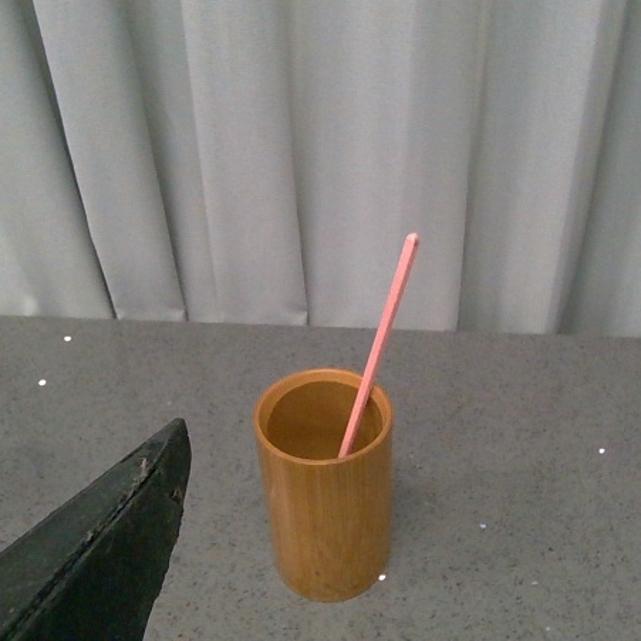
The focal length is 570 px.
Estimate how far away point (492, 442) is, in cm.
48.8
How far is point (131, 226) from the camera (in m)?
0.58
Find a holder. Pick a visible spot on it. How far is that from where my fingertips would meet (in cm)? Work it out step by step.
Where the fingertips would meet: pixel (408, 433), depth ≈ 10.0 cm
Holder: pixel (324, 486), depth ≈ 30.7 cm
Ahead = object depth − fingertip depth = 30.7 − 10.0 = 20.7 cm
Right of the fingertips ≈ -2.9 cm
Down from the fingertips ≈ 7.5 cm
Straight-line distance = √(ahead² + right² + down²) = √(20.7² + (-2.9)² + 7.5²) = 22.2 cm
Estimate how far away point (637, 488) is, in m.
0.45
